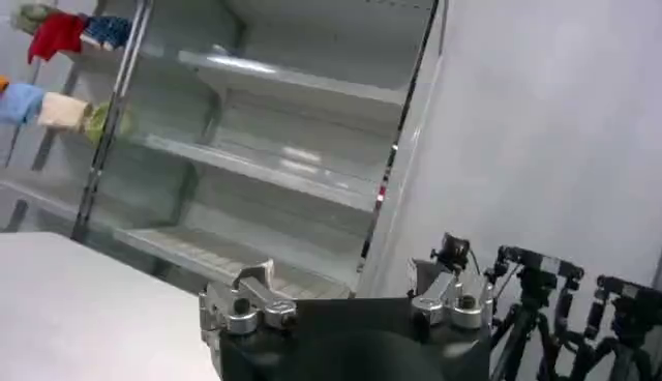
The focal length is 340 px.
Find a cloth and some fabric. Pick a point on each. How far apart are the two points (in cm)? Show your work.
Cloth: at (60, 29), depth ≈ 142.9 cm
Fabric: at (65, 111), depth ≈ 136.5 cm
Difference in the image plane ≈ 36.6 cm
Depth difference = 142.9 − 136.5 = 6.4 cm
Straight-line distance = √(difference in the image plane² + depth difference²) = √(36.6² + 6.4²) = 37.2 cm
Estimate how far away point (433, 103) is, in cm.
149.8
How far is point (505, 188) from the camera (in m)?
1.43
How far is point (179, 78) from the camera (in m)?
1.36
